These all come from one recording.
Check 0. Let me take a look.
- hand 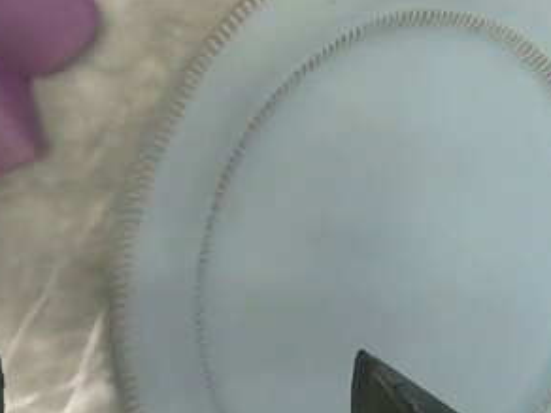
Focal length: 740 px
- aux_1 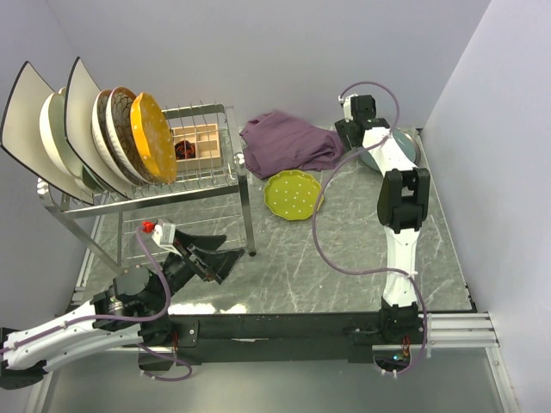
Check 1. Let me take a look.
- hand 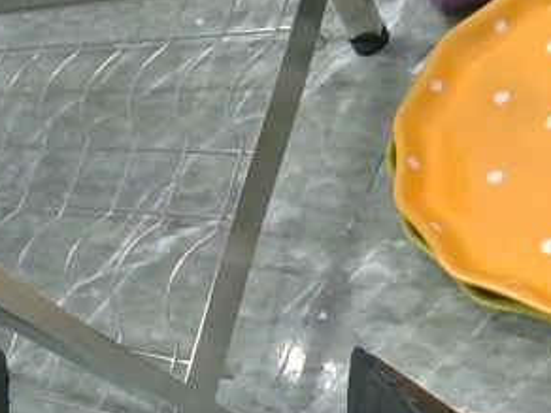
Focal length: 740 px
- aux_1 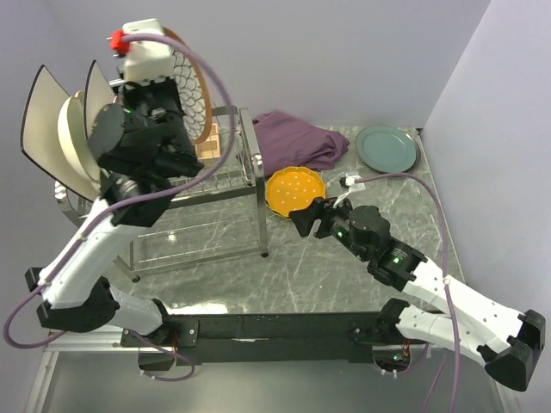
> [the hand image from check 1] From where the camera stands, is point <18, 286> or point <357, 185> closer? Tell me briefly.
That's point <18, 286>.
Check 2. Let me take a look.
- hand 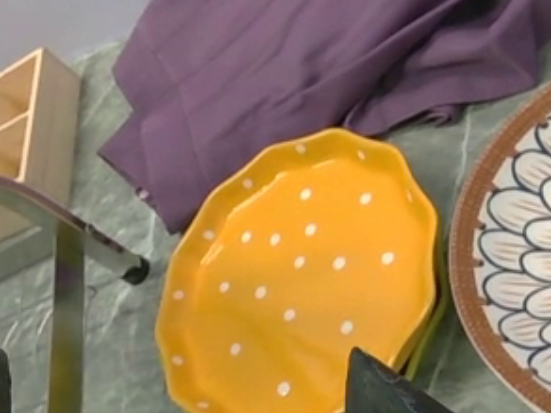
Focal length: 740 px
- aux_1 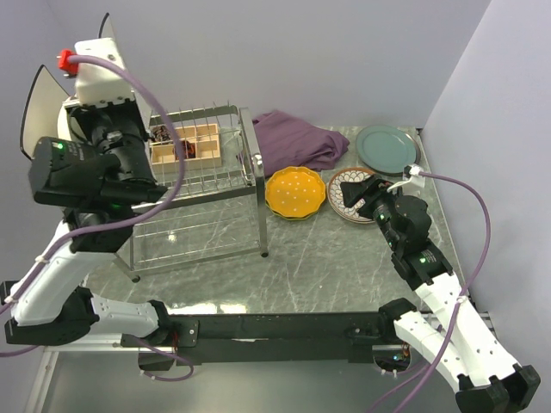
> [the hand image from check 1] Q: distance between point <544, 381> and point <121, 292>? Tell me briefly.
Just about 25.2 centimetres.
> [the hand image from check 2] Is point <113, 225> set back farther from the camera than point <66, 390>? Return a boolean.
True
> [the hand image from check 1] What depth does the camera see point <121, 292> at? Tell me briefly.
Somewhere near 46.5 centimetres.
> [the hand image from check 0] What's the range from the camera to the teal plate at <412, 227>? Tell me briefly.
The teal plate at <412, 227> sits about 25.4 centimetres away.
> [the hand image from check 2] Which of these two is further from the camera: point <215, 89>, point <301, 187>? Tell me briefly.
I'd go with point <215, 89>.
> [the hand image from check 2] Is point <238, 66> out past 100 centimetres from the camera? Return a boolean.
False
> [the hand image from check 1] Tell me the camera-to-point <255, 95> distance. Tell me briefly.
That's 50.0 centimetres.
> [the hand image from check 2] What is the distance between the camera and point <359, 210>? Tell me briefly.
That's 44.5 centimetres.
